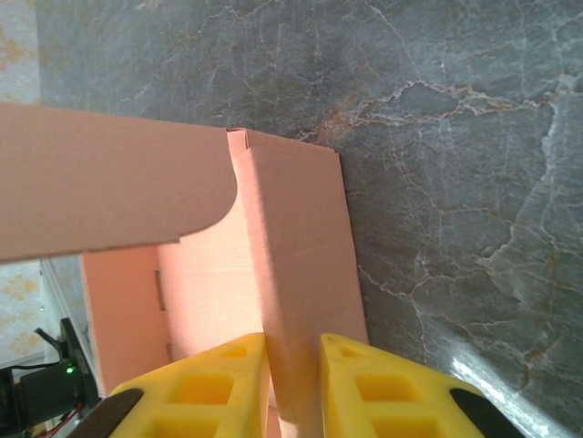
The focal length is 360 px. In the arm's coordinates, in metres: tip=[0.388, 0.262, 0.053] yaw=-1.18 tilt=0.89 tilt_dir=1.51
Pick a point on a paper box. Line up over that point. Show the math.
Paper box: at (301, 237)
Going straight down, the gripper lands at: (296, 350)
Gap right in the image ≈ -0.004 m
Gap up in the image ≈ 0.029 m
Image right, in the arm's axes = (cos(yaw), sin(yaw)) = (cos(-1.18), sin(-1.18)) = (0.381, -0.925)
Image up, in the arm's axes = (-sin(yaw), cos(yaw)) = (0.925, 0.381)
Move = gap right × image right + gap up × image up = -0.004 × (0.381, -0.925) + 0.029 × (0.925, 0.381) = (0.025, 0.015) m
New position = tip + move = (0.388, 0.262) + (0.025, 0.015) = (0.413, 0.277) m
Distance to move = √(0.025² + 0.015²) = 0.029 m
Lined up before the move (within 0.02 m)? 0.029 ≥ 0.02, so no
